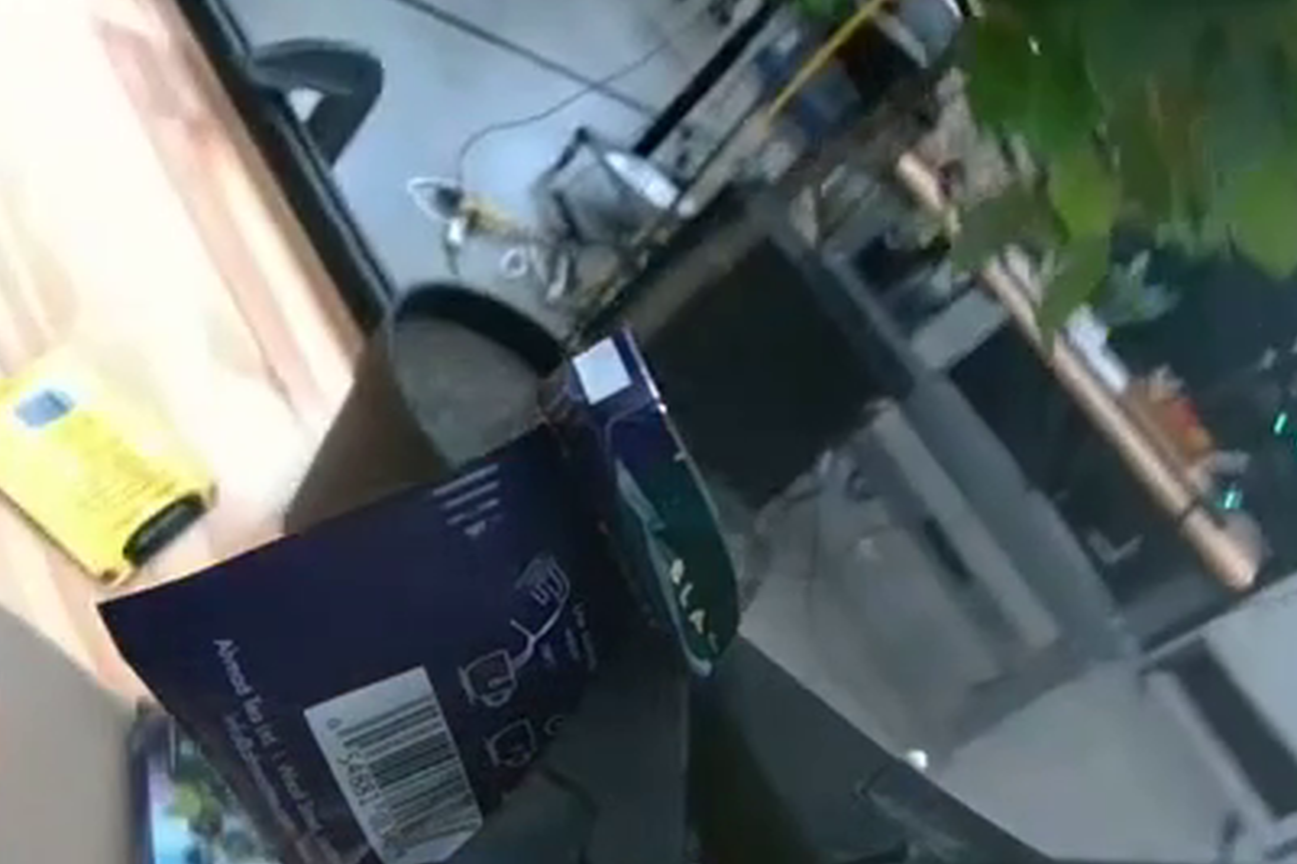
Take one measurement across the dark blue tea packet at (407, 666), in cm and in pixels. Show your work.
Actual span: about 5.4 cm
Edge pixels: (218, 766), (707, 508)
Span in pixels = sqrt((707 - 218)^2 + (766 - 508)^2) = 553 px
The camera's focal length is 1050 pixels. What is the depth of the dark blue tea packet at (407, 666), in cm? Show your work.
Depth = focal length * actual span / span in pixels = 1050 * 5.4 / 553 = 10.3 cm
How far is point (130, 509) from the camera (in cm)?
34.6
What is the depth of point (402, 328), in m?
0.36
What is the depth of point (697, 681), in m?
0.09
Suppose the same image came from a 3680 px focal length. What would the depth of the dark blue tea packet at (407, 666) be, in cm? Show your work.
Depth = focal length * actual span / span in pixels = 3680 * 5.4 / 553 = 35.9 cm
